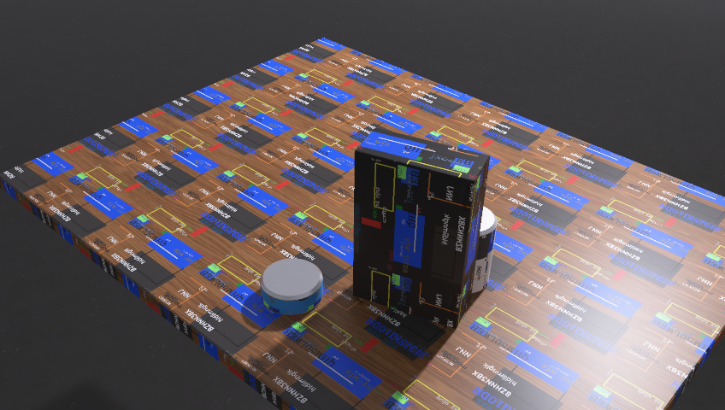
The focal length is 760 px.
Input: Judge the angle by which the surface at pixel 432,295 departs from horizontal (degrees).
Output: 90 degrees
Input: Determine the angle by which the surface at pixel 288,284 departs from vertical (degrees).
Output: 90 degrees
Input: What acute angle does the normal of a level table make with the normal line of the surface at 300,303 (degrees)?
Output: 89 degrees
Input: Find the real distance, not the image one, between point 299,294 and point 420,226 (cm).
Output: 19.1 centimeters
